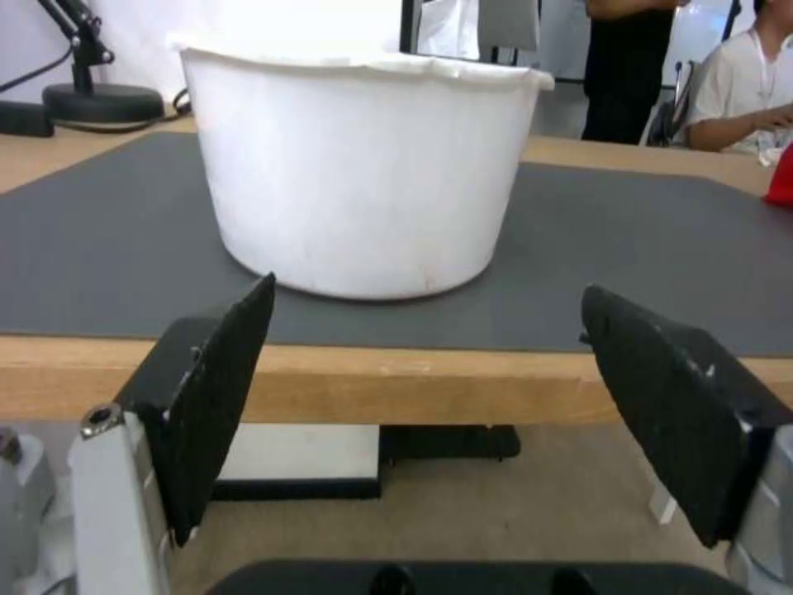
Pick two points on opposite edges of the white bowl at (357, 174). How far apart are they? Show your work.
Real size ≈ 17.6 cm
Endpoints: (204, 161), (510, 187)
Size in the image = √((510 - 204)² + (187 - 161)²) = 307 px
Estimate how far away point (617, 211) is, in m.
0.417
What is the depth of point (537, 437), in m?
1.325
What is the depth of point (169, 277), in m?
0.230
